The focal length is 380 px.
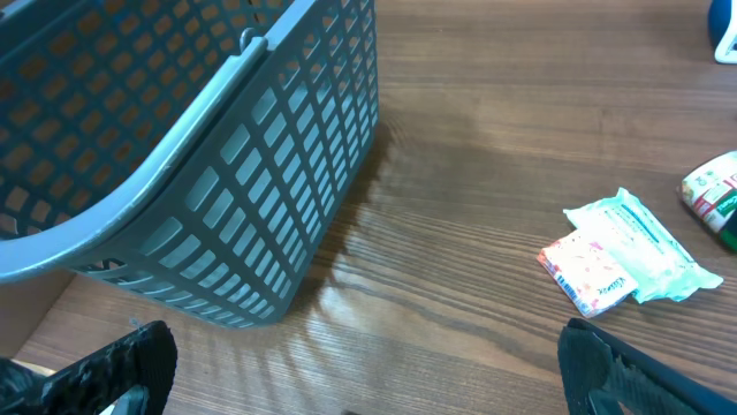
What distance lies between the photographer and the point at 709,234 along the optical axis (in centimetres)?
39.2

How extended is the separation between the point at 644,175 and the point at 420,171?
0.878 feet

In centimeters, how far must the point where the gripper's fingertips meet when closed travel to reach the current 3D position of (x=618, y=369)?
5.5

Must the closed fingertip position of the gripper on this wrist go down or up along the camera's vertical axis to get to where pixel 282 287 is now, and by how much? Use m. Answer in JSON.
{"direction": "down", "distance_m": 0.046}

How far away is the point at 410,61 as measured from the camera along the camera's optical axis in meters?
0.643

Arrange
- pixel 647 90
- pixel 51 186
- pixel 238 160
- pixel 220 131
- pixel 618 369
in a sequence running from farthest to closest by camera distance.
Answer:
pixel 647 90
pixel 51 186
pixel 238 160
pixel 220 131
pixel 618 369

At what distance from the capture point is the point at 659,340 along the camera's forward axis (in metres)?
0.345

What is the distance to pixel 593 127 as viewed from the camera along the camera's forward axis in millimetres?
497

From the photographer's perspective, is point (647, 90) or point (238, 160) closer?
point (238, 160)

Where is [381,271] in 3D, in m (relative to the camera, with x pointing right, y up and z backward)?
(0.013, -0.073, -0.434)

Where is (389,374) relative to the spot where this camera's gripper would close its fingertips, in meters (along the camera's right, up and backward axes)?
(0.021, -0.131, -0.275)

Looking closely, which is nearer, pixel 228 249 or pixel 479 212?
pixel 228 249

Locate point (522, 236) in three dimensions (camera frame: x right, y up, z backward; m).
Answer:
(0.174, -0.032, -0.426)

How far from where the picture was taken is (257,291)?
0.327 metres

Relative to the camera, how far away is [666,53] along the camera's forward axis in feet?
1.802

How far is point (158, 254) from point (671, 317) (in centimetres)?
44.2

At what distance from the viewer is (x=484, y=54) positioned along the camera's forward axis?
619 mm

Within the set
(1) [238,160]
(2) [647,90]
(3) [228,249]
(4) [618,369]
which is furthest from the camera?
(2) [647,90]

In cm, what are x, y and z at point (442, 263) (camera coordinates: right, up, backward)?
(8.3, -6.2, -42.6)

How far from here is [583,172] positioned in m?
0.461

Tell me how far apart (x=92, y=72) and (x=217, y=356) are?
0.335m

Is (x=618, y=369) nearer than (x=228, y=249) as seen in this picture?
Yes

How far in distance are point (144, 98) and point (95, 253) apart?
1.128 feet

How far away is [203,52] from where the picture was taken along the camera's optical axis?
507mm

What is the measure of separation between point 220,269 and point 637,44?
0.672 metres

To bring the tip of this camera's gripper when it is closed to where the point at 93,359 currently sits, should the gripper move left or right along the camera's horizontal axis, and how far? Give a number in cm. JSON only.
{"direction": "left", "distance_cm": 5.2}

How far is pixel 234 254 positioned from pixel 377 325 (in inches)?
7.44
